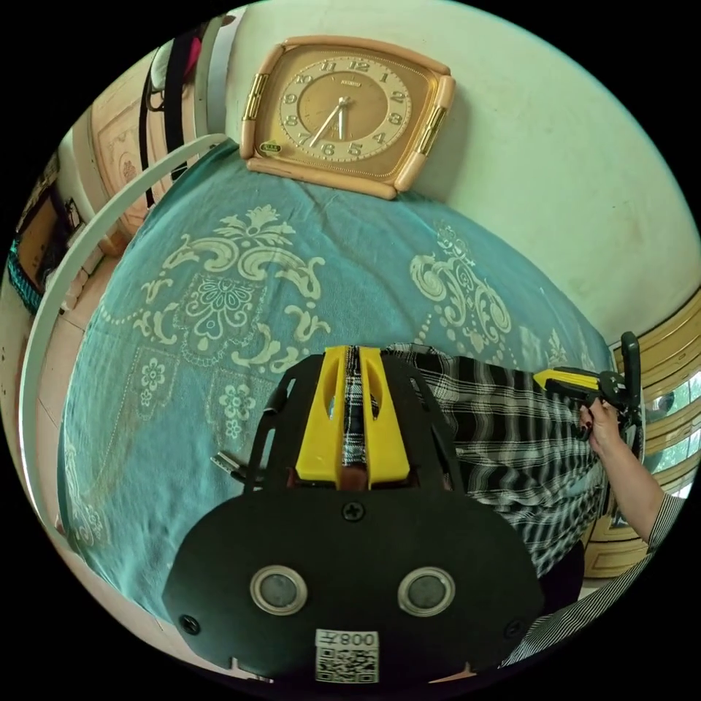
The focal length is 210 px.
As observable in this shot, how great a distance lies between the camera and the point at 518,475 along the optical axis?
0.729ft

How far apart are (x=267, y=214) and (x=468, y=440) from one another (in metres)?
0.43

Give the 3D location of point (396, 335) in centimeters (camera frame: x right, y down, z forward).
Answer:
(5.2, -2.7, 24.3)

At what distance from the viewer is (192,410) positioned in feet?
0.52

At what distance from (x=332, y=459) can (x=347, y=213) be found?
0.36 meters

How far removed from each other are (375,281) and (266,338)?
0.16 meters

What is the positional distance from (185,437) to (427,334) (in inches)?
11.80

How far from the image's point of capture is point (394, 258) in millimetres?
286

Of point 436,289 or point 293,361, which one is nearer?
point 293,361

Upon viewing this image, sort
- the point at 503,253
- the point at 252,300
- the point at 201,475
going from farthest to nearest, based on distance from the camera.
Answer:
the point at 503,253 > the point at 252,300 > the point at 201,475

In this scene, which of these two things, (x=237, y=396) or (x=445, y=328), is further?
(x=445, y=328)

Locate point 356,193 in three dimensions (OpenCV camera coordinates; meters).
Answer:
(0.006, -0.324, 0.328)

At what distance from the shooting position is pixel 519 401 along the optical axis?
10.35 inches

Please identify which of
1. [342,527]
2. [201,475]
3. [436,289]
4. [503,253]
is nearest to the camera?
[342,527]

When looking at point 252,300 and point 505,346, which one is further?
point 505,346

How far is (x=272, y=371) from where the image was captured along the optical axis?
193 mm

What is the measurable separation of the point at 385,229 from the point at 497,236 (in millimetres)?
416

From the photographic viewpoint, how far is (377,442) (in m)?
0.07

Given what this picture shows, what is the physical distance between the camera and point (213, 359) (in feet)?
0.59

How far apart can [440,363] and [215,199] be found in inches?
17.47

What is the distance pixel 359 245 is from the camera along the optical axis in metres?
0.28

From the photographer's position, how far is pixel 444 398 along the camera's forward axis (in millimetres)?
219

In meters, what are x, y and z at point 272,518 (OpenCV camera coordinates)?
(-0.023, 0.044, 0.044)
